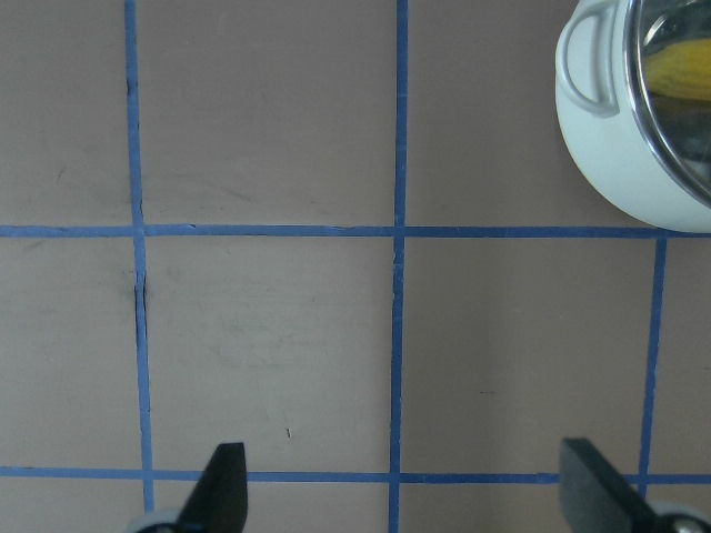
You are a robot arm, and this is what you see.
1. Is the pot at x=622, y=167 nearer to the point the photo was taken from than the point at x=111, y=433? True or false?
true
2. So how far away from us is the point at x=543, y=93 in this picture? Roughly is fine.
around 46 centimeters
3. Distance between the point at x=374, y=455 and the pot at x=622, y=167 please
Roughly is fine.
around 33 centimeters
4. Give me the range from the camera to the point at x=463, y=480. Roughly is fine.
around 50 centimeters
